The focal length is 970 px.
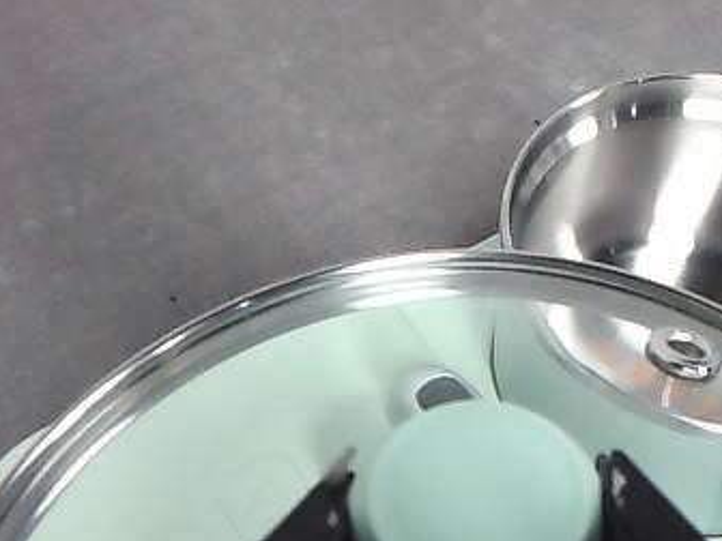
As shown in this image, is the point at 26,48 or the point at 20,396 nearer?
the point at 20,396

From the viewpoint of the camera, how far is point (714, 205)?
0.384 meters

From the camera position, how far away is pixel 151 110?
0.567 m

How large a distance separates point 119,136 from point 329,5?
15.7 centimetres

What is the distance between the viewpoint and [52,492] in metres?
0.162

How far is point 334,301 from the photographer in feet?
0.603

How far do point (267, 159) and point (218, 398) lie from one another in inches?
7.42

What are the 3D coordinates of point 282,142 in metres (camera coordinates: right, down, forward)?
(-0.043, -0.071, 0.549)

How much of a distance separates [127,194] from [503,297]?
38.0 centimetres

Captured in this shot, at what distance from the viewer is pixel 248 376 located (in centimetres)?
40.9

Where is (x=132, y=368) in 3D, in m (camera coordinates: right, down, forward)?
(-0.039, 0.017, 0.175)

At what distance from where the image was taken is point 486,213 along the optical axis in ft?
1.692

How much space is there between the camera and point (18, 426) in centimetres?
45.7

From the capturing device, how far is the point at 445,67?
0.579 m

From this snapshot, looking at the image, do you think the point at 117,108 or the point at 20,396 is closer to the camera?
the point at 20,396

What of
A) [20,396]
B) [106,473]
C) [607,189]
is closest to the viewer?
[106,473]

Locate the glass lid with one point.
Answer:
(164, 454)

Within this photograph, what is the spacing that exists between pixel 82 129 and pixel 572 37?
0.955ft
